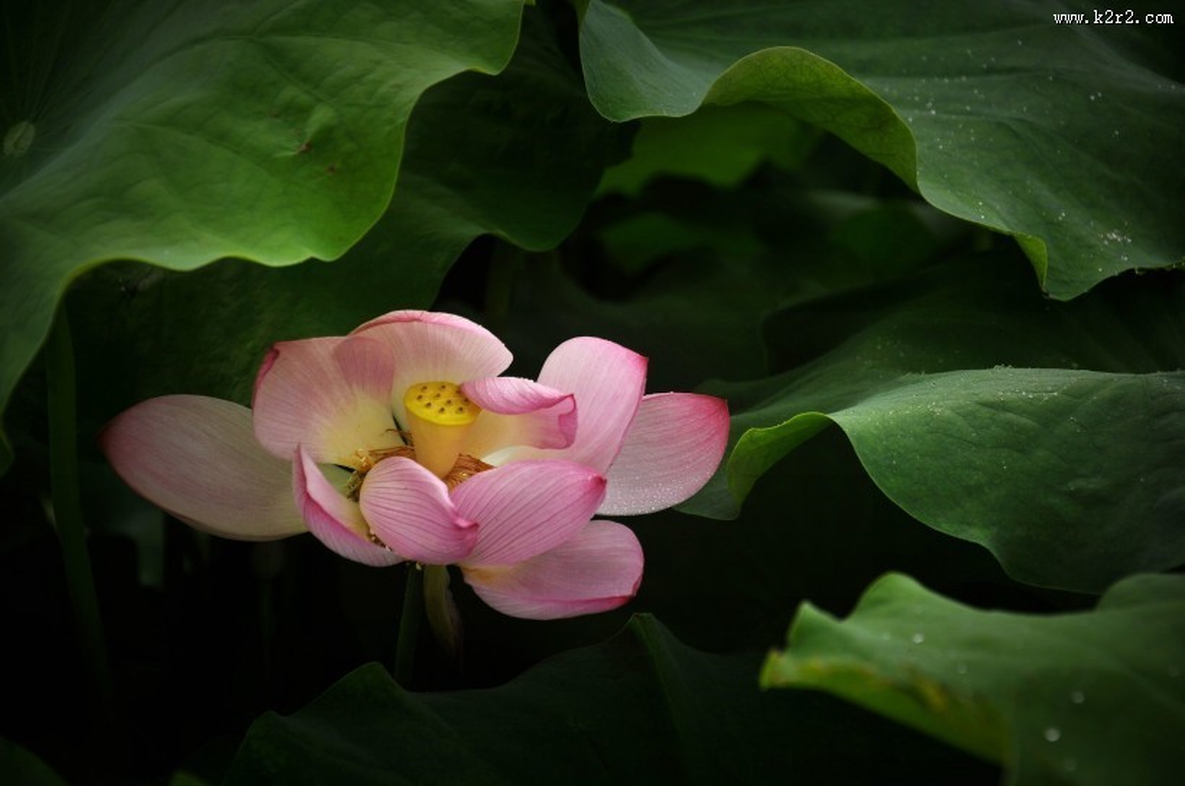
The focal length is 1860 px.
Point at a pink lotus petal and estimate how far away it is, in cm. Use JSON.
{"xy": [204, 467], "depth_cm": 62.1}
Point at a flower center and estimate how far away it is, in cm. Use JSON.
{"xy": [438, 424], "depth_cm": 62.3}
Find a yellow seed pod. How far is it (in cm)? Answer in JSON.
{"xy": [441, 403], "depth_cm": 62.8}
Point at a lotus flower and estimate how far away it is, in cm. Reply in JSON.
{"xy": [435, 458], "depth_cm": 63.4}
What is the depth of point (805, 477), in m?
0.77
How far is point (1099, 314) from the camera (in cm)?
80.2
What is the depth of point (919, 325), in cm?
78.1
